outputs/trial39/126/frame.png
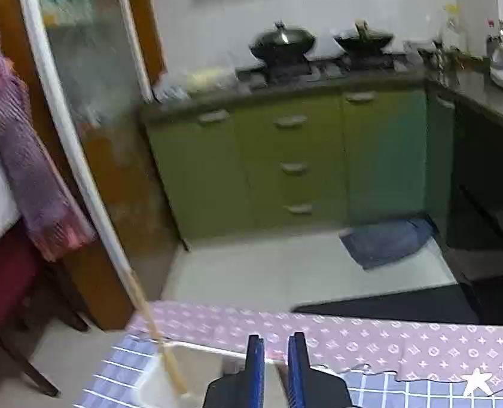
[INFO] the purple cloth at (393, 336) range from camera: 0.42 m
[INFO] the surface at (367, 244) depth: 1.76 m
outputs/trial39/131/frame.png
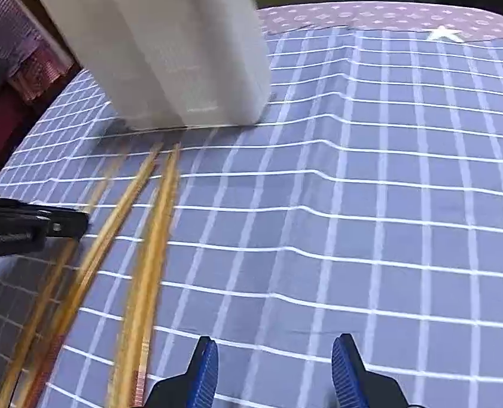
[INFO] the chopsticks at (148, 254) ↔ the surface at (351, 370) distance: 0.16 m
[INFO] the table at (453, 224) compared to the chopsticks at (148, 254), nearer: The table
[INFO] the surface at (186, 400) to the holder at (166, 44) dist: 0.23 m
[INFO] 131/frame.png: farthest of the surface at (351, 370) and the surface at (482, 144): The surface at (482, 144)
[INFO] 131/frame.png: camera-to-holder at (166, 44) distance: 0.23 m
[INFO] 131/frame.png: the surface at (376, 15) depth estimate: 0.36 m
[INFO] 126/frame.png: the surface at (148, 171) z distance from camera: 1.70 m
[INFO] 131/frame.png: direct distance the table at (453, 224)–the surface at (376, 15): 0.29 m
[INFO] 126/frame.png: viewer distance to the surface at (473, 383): 0.33 m
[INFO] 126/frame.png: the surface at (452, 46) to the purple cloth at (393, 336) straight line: 1.83 m
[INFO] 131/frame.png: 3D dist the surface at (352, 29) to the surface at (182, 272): 0.30 m
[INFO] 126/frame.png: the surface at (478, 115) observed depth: 1.04 m
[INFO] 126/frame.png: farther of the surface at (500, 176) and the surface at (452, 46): The surface at (452, 46)
